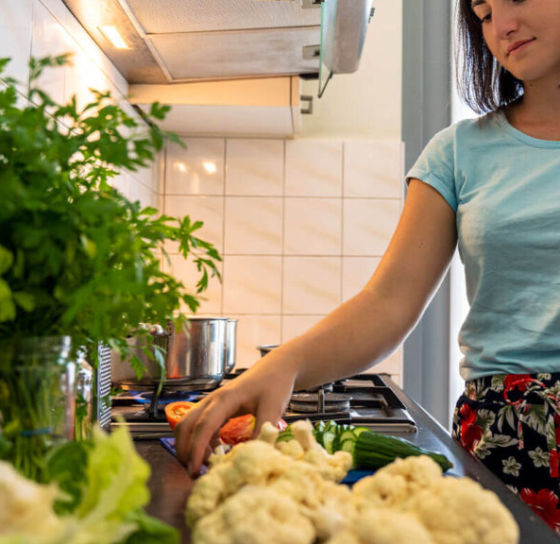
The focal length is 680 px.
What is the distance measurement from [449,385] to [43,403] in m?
2.27

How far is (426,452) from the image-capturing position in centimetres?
75

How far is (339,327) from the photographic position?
33.6 inches

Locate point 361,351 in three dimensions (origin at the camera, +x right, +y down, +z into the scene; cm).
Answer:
(10, 10, 87)

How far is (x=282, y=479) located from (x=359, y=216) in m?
2.17

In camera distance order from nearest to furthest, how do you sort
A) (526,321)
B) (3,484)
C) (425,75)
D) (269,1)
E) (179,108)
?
(3,484)
(526,321)
(269,1)
(179,108)
(425,75)

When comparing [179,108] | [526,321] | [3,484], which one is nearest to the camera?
[3,484]

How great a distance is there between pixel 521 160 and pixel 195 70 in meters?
1.40

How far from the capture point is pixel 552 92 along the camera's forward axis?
39.3 inches

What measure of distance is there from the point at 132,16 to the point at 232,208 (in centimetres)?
99

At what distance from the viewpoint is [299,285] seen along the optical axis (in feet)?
8.41

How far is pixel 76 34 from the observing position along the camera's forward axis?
1.74 metres

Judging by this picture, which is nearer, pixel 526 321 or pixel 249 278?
pixel 526 321

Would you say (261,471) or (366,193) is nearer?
(261,471)

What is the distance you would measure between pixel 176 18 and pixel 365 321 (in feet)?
3.73

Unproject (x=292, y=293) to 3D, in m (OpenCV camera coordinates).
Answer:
(0.05, 0.08, 2.56)

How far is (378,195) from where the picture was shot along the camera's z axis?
258cm

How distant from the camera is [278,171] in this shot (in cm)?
259

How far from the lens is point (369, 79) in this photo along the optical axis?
2.65m

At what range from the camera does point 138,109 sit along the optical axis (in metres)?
2.28

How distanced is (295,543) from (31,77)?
33cm

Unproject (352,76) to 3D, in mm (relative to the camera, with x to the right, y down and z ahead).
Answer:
(282, -759, 2643)
